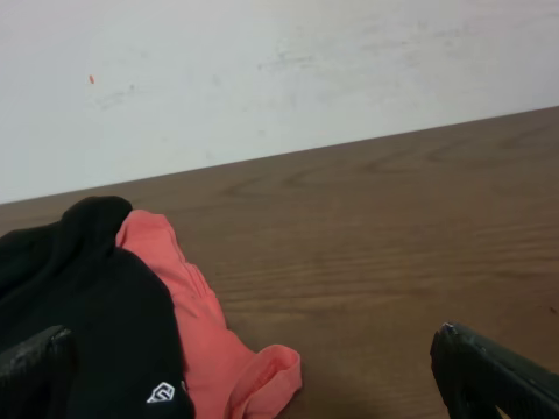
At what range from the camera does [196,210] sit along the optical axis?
1.637ft

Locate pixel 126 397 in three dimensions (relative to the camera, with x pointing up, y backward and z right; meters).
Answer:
(-0.129, -0.251, -0.105)

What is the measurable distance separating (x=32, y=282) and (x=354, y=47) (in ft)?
1.688

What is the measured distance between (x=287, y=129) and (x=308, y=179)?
114 mm

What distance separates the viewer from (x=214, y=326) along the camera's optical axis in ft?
1.010

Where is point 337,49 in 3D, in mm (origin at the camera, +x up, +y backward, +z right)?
(232, -554, 82)

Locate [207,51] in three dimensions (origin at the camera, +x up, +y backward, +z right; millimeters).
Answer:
(224, -531, -102)

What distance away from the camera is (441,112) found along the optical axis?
2.052 ft

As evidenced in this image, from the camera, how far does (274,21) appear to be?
0.523 meters

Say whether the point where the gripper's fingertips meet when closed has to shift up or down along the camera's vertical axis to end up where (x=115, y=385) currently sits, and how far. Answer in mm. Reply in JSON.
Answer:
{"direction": "down", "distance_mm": 92}

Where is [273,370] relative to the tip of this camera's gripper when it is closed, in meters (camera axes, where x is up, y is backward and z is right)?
(-0.074, -0.158, 0.002)

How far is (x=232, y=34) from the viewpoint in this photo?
52.4cm

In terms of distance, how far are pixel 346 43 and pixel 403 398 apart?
472mm

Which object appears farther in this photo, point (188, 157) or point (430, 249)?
point (188, 157)

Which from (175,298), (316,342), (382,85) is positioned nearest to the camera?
(316,342)

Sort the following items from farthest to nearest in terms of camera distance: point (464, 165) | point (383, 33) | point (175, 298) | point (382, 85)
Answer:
1. point (382, 85)
2. point (383, 33)
3. point (464, 165)
4. point (175, 298)

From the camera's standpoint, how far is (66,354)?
3.51 inches

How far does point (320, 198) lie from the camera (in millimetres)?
486

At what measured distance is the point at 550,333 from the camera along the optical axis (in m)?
0.282

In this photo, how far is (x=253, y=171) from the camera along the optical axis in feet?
1.905

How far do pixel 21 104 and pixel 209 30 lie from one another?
0.297 meters

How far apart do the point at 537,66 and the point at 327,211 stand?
43.6 cm

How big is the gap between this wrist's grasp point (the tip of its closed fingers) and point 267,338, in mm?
222

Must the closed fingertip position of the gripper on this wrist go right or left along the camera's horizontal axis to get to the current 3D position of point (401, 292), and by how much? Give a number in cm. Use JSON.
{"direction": "right", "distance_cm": 11.1}

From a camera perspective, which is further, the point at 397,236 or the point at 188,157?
the point at 188,157

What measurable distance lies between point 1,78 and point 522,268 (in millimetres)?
671

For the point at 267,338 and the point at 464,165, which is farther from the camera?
the point at 464,165
